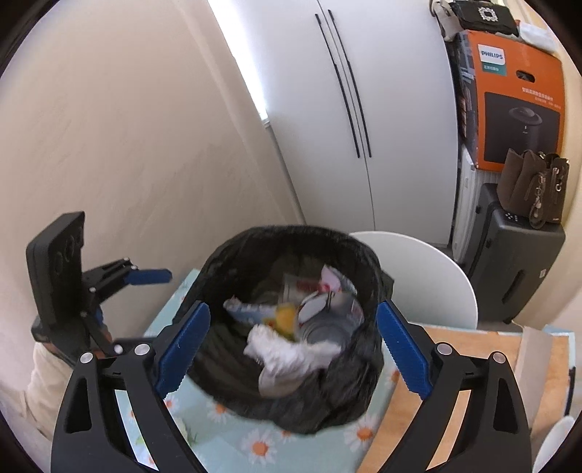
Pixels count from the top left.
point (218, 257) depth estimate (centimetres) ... 30.6
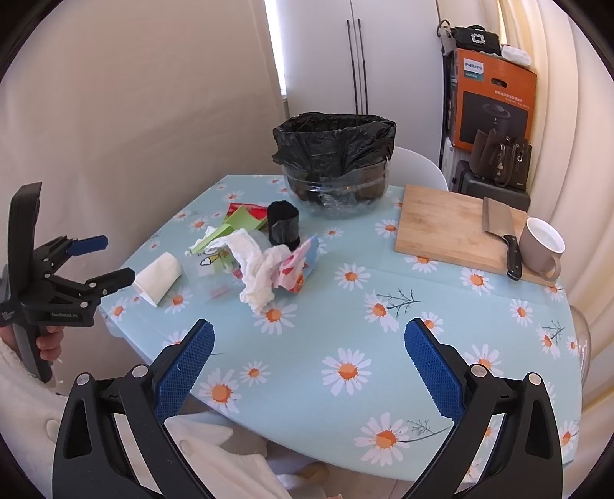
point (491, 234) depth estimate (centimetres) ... 36.7
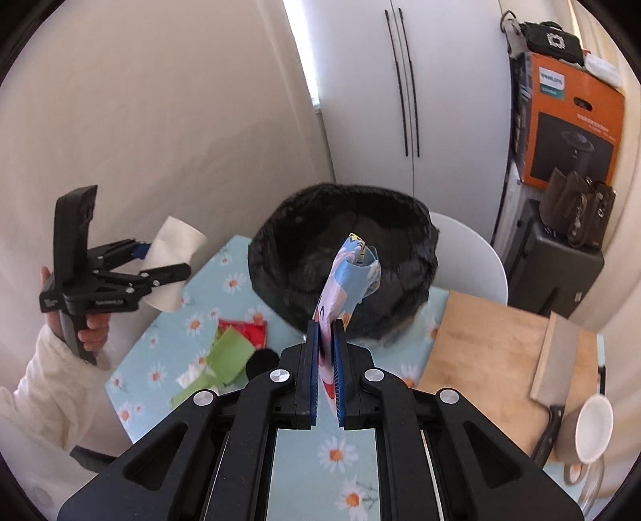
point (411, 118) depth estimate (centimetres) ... 98.2
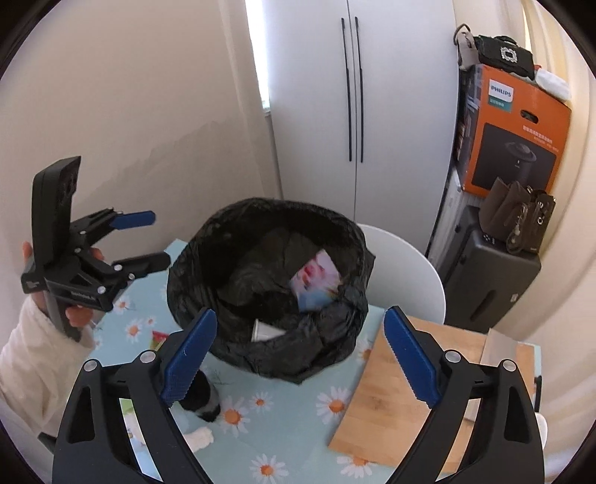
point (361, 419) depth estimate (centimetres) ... 24.5
